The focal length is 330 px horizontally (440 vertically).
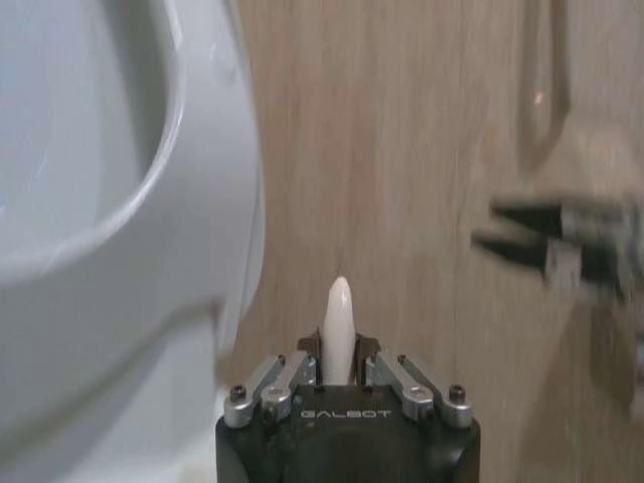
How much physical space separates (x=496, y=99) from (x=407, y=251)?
20.6 cm

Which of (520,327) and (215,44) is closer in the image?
(215,44)

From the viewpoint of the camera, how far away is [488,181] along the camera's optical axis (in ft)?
1.511

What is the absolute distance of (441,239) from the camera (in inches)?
19.07

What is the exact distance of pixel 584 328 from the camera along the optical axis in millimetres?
415

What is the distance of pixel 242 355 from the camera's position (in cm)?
62.1

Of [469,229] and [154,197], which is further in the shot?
[469,229]

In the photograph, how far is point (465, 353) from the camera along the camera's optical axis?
470 mm

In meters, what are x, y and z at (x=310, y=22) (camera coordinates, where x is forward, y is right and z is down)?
(0.573, -0.021, -0.297)

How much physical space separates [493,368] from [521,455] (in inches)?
3.64

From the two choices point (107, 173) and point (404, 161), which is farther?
point (404, 161)

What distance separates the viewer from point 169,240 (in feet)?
0.621

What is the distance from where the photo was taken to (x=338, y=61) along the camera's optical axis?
55.2cm

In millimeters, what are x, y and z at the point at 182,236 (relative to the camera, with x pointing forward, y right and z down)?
(198, -85, -4)

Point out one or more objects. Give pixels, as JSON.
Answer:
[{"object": "pale handle", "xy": [338, 326]}]

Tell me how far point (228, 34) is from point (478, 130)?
0.361 metres

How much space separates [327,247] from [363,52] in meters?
0.249

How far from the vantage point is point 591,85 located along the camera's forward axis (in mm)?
415
